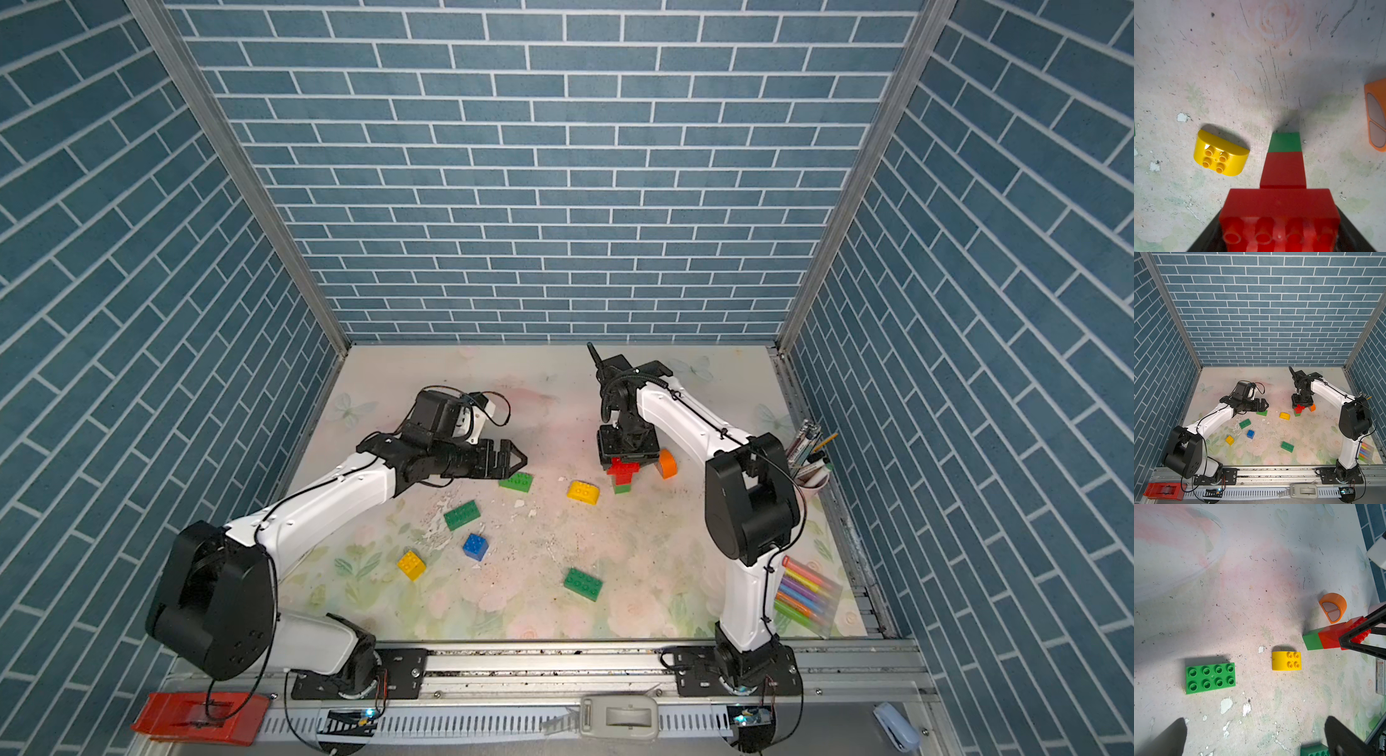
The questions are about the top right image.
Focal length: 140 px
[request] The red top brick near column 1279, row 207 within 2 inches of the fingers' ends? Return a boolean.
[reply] true
